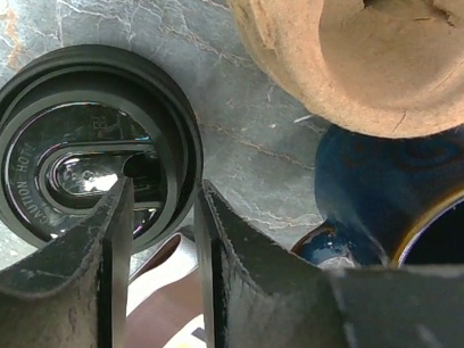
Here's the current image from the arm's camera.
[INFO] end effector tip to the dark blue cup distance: 0.081m
